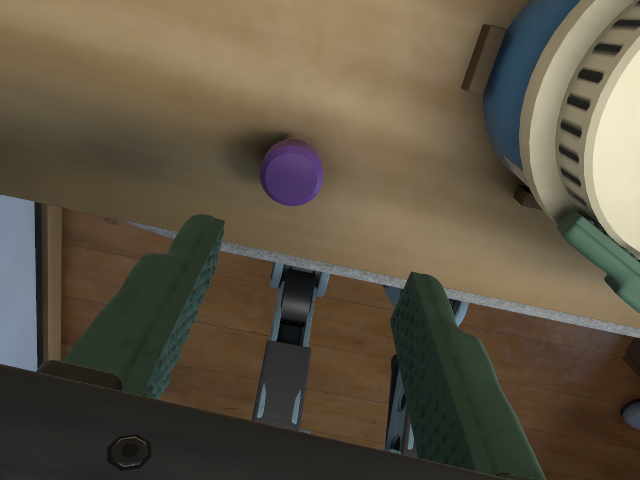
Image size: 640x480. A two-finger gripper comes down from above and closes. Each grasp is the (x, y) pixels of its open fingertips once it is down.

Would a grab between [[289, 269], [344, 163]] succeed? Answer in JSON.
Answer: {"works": false, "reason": "slips"}

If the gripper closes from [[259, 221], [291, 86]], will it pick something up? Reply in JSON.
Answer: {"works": true}

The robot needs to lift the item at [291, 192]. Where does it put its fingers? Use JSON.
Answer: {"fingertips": [[244, 152], [343, 172]]}

